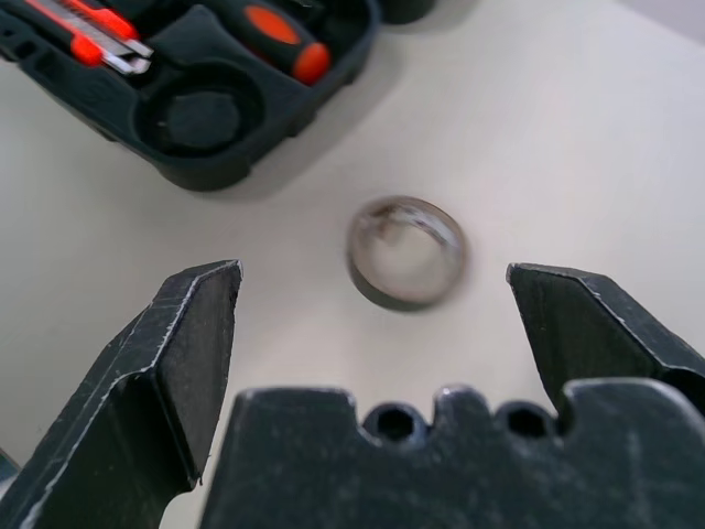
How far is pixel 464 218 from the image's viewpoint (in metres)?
0.21

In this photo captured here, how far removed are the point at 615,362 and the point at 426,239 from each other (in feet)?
0.45

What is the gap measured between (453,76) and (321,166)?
0.315ft

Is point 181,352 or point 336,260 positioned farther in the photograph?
point 336,260

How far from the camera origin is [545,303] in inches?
3.45

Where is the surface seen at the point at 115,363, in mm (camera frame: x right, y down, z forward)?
(-32, 14, 59)

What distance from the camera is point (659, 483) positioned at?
4.3 centimetres

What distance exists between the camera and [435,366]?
18.4 cm

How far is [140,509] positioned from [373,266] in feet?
0.48

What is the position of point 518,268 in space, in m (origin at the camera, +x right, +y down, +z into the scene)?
(0.039, 0.001, 0.099)

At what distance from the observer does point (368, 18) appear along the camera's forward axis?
216 mm

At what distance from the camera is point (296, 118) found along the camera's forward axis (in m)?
0.21

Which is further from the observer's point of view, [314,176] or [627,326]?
[314,176]

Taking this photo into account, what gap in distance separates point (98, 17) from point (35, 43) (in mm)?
32

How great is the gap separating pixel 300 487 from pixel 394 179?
0.19 meters

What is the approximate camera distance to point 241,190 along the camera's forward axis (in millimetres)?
210

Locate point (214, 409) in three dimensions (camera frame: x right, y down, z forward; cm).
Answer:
(-2.3, 2.6, 7.6)

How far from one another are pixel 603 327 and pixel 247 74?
0.19 meters

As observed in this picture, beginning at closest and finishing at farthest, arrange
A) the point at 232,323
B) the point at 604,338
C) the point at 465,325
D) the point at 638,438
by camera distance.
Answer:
the point at 638,438 → the point at 604,338 → the point at 232,323 → the point at 465,325

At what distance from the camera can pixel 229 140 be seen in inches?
7.84

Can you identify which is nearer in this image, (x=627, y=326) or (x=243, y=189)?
(x=627, y=326)

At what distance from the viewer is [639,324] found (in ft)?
0.21

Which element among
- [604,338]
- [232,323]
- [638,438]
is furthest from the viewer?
[232,323]
